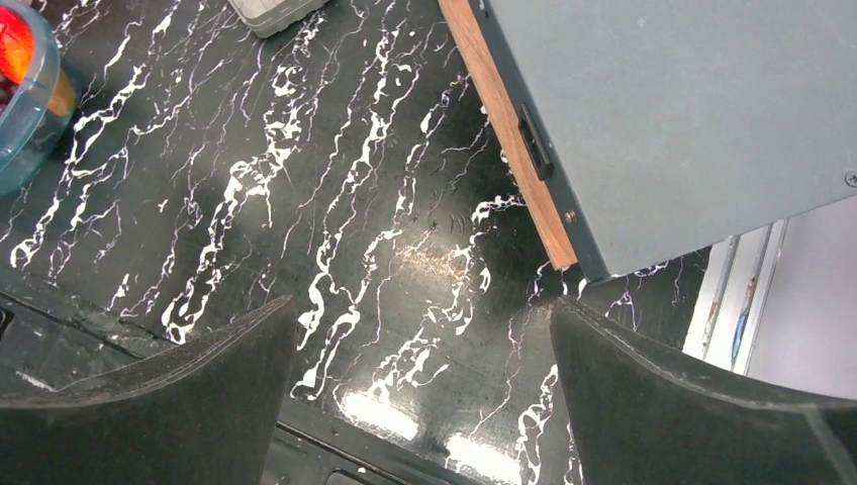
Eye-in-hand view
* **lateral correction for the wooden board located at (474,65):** Right.
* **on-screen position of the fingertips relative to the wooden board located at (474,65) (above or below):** Below.
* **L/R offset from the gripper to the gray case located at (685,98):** 10.7 cm right.
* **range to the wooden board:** 51.4 cm.
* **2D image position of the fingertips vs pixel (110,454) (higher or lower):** Higher.
